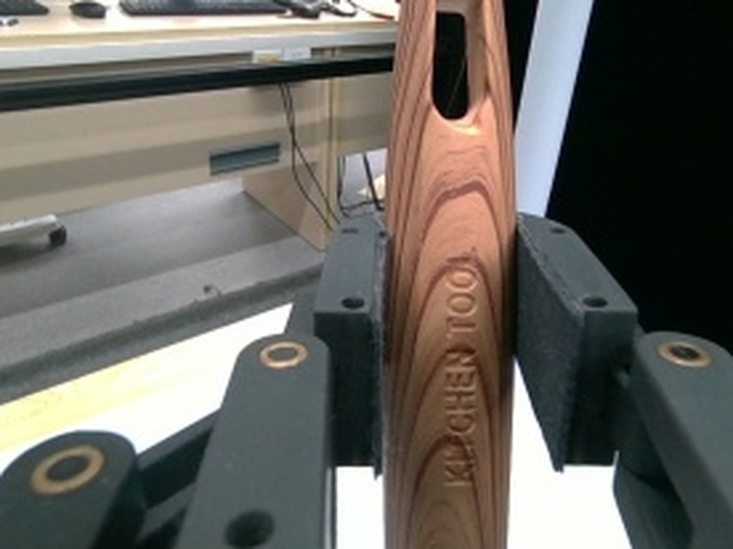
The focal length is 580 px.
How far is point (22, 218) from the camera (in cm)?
134.6
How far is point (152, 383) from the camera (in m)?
0.518
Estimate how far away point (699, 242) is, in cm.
121.0
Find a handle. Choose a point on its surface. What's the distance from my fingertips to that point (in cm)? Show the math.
Where the fingertips would meet: at (437, 269), depth: about 11.4 cm
Handle: at (452, 210), depth: about 9.6 cm
Ahead = object depth - fingertip depth = 9.6 - 11.4 = -1.8 cm
Right of the fingertips: about 0.1 cm
Down from the fingertips: about -1.1 cm
Straight-line distance = sqrt(ahead^2 + right^2 + down^2) = sqrt((-1.8)^2 + 0.1^2 + (-1.1)^2) = 2.1 cm
